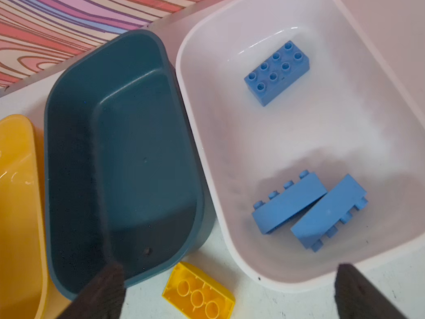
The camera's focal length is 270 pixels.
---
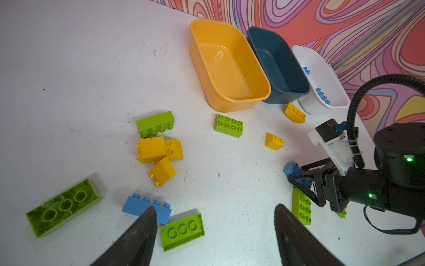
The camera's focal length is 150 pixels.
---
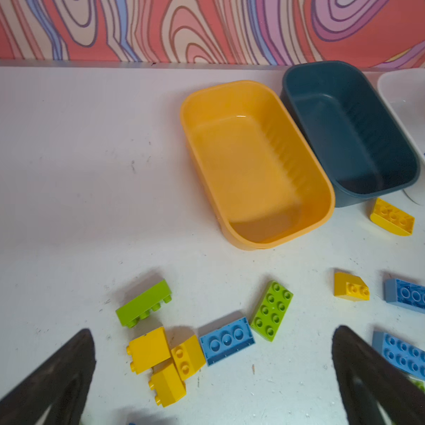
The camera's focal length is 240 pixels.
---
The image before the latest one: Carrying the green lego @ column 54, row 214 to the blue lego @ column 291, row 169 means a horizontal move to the right in the frame.
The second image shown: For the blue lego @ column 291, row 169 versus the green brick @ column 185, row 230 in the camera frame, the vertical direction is up.
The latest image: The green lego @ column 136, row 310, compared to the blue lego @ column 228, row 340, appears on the left side in the image.
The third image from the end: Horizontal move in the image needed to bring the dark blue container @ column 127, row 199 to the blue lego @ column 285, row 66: right.
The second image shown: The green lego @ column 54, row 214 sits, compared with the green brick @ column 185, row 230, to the left in the photo.
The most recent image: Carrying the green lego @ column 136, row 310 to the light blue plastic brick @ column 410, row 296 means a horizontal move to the right in the frame.
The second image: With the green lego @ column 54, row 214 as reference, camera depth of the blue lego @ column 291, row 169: farther.
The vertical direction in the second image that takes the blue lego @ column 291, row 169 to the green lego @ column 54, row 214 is down.
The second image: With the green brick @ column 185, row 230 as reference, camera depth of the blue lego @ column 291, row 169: farther.
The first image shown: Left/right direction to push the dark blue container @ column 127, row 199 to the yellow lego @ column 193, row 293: right.
